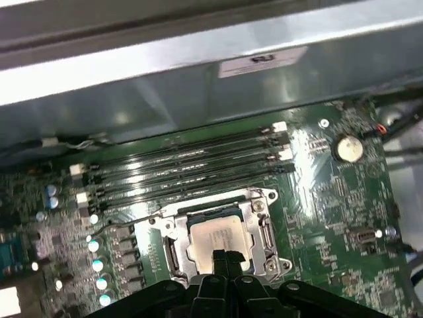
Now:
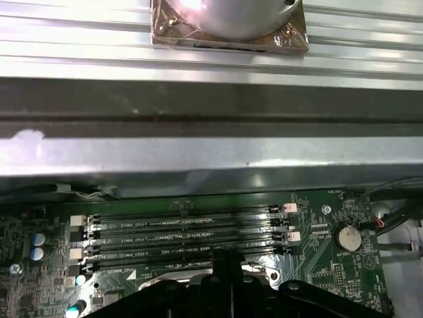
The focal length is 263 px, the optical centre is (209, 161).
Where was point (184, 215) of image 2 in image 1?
[175, 150]
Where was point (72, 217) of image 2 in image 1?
[71, 167]
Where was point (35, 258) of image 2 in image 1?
[52, 205]
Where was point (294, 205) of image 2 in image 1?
[283, 123]
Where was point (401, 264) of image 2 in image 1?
[413, 168]
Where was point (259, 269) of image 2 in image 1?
[255, 191]
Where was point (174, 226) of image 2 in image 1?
[168, 161]
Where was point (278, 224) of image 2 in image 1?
[270, 146]
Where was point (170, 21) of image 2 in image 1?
out of view
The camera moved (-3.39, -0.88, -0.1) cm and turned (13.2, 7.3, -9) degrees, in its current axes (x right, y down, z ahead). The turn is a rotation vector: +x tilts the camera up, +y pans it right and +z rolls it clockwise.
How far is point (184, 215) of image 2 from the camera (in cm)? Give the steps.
Match in image 1: (175, 150)
Lens distortion: small
Corrected for the turn = (175, 150) rotated by (-13.2, -7.3, 9) degrees = (137, 203)
Shift in x = 137 − 184 = -47 px
Pixels from centre = 137 − 209 = -72 px
Depth = (focal length × move right − pixels from centre × move ahead) ÷ shift = (263 × (-3.39) − (-72) × (-0.1)) ÷ (-47) = (-891.57 − 7.2) ÷ (-47) = -898.77 ÷ (-47) = 19.1 cm
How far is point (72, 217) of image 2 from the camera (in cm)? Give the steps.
Match in image 1: (71, 167)
Lens distortion: small
Corrected for the turn = (71, 167) rotated by (-13.2, -7.3, 9) degrees = (17, 205)
Shift in x = 17 − 72 = -55 px
Pixels from centre = 17 − 209 = -192 px
Depth = (focal length × move right − pixels from centre × move ahead) ÷ shift = (263 × (-3.39) − (-192) × (-0.1)) ÷ (-55) = (-891.57 − 19.2) ÷ (-55) = -910.77 ÷ (-55) = 16.6 cm
